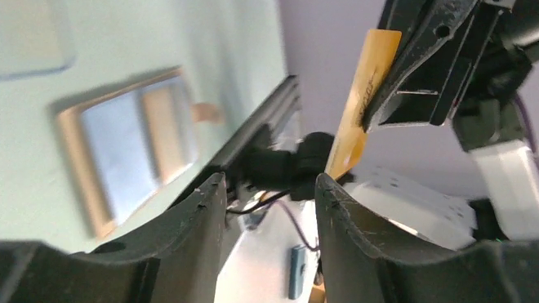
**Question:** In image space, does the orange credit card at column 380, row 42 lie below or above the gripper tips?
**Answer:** Above

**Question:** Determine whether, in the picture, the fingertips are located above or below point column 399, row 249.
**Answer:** Above

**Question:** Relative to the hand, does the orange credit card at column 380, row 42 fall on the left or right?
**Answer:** Right

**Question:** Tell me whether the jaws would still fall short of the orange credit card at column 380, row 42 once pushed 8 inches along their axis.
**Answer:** Nope

